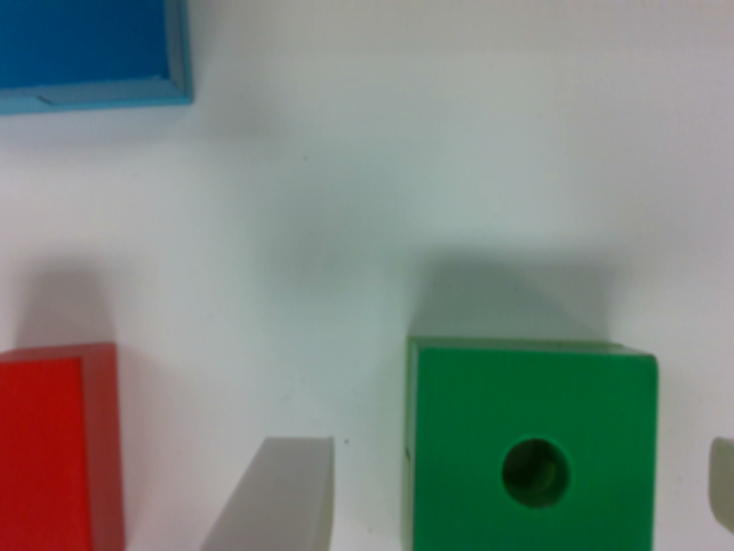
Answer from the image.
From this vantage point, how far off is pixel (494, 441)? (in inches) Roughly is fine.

6 inches

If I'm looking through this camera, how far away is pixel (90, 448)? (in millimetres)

157 millimetres

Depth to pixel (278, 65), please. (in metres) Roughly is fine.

0.18 metres

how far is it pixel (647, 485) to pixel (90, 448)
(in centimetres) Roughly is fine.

12 centimetres

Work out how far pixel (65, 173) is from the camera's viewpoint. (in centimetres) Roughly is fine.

18 centimetres

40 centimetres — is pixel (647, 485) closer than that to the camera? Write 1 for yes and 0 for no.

1

